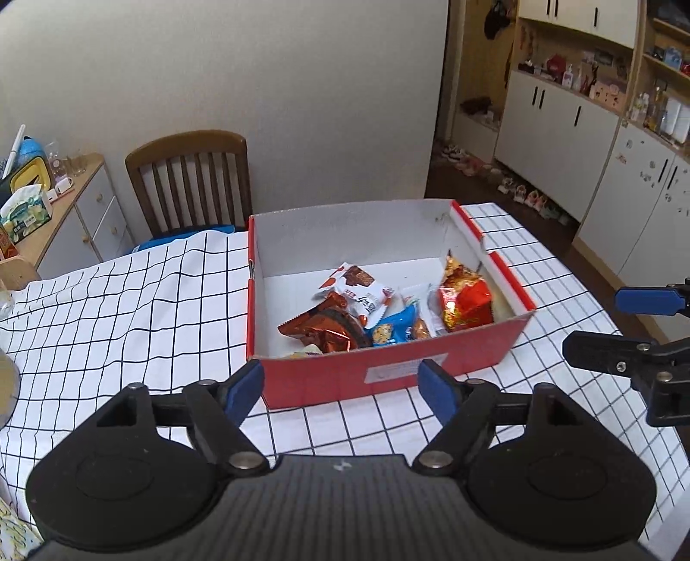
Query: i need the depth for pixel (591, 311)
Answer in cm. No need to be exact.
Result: Approximately 41 cm.
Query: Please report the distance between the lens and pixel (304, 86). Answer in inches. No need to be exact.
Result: Approximately 36 in.
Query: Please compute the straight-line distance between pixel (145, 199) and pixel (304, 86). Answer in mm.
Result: Approximately 673 mm.
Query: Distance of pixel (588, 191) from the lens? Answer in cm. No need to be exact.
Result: Approximately 152 cm.
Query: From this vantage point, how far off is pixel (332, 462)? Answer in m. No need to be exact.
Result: Approximately 0.06 m.
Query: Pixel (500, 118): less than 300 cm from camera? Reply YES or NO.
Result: YES.
